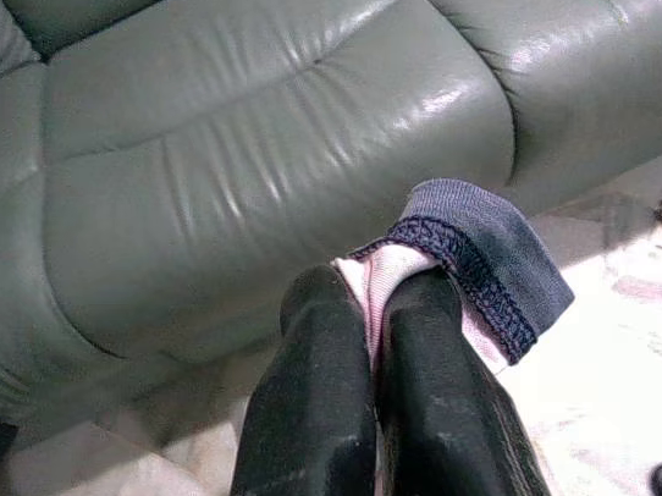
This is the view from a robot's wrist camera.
**Question:** What's the camera depth reading for pixel [83, 210]?
**Answer:** About 55.1 centimetres

**Question:** Pixel [335, 93] — depth?
**Answer:** About 55.7 centimetres

**Question:** Out of pixel [232, 120] and pixel [133, 6], which is closer in?
**Answer:** Pixel [232, 120]

**Question:** What's the depth of pixel [406, 47] in this frame?
**Answer:** About 57.4 centimetres

